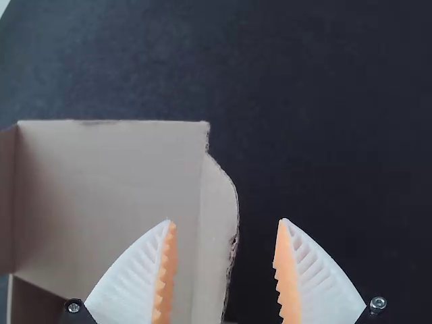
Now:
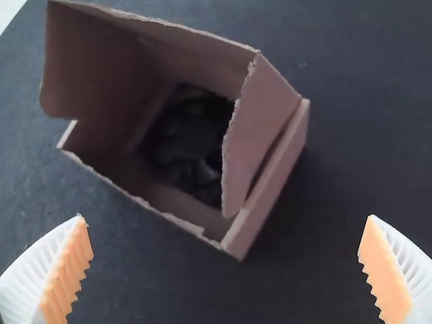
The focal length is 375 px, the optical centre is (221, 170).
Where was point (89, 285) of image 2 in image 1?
out of view
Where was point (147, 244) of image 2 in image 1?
out of view
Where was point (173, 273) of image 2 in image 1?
out of view
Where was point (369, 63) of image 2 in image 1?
[316, 196]
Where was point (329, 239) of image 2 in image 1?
out of view
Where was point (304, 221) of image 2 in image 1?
out of view
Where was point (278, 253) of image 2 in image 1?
out of view
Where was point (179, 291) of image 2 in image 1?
out of view
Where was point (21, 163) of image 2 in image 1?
out of view
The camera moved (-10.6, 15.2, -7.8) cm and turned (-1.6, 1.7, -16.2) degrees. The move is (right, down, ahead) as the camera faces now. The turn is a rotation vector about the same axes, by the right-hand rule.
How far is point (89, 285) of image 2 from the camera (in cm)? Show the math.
Same point in image 1: out of view, so can't triangulate
Depth ≈ 34.0 cm
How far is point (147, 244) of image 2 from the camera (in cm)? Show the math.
Same point in image 1: out of view, so can't triangulate
Depth ≈ 34.5 cm
